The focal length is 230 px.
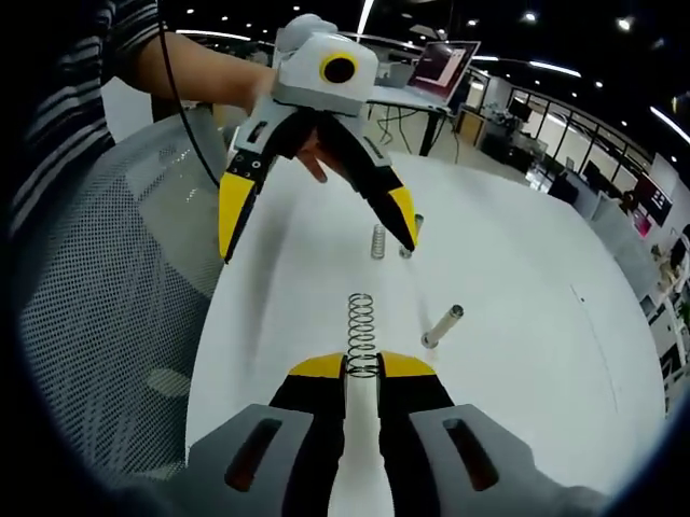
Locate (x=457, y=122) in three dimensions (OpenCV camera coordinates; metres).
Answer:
(2.415, -3.126, 4.338)

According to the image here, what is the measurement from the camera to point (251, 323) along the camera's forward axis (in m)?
0.19

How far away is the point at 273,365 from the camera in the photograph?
16.5 cm

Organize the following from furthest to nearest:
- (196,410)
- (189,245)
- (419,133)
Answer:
(419,133), (189,245), (196,410)

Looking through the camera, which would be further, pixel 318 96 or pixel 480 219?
pixel 480 219

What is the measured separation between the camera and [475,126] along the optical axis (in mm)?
3980

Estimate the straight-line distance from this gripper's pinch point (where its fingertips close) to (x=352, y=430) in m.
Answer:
0.07

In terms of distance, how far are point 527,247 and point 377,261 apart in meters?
0.32

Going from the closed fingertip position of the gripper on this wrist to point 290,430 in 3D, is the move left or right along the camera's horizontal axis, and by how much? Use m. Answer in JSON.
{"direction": "left", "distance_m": 0.022}

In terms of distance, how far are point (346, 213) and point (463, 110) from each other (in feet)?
18.42

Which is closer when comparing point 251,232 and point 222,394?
point 222,394

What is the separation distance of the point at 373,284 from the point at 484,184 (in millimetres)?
495

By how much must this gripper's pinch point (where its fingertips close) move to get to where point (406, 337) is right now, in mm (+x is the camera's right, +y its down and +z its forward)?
(45, 16, 76)

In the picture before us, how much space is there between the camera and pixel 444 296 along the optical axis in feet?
0.80

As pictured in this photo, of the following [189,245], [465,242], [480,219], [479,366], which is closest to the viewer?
[479,366]

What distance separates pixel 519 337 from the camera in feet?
0.69

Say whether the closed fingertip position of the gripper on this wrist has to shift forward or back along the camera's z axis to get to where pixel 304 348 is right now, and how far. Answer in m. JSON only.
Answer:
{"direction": "forward", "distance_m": 0.056}

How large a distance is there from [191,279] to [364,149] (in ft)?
0.72

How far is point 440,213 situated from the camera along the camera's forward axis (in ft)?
1.22

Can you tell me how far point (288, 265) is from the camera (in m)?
0.24

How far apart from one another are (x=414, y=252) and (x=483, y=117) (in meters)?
5.37

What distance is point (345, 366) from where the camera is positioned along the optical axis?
0.315 ft

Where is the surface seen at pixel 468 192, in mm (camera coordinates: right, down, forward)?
(261, -144, 467)

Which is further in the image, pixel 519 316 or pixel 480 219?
pixel 480 219

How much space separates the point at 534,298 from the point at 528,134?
239.31 inches

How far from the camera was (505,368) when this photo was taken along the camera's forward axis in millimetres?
181

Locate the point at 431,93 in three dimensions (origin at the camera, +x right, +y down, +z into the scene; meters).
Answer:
(0.236, -0.498, 0.546)
